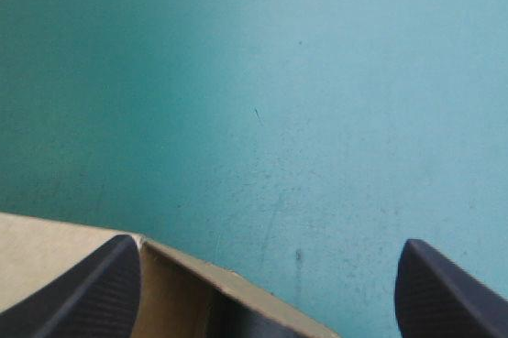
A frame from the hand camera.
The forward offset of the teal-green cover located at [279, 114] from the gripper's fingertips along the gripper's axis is 32 centimeters.
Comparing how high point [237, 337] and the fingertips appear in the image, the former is lower.
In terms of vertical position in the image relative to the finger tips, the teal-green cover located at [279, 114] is further up.
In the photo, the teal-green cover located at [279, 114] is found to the right of the gripper.
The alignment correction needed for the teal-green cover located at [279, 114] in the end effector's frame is 1 centimeter to the right and 5 centimeters down.
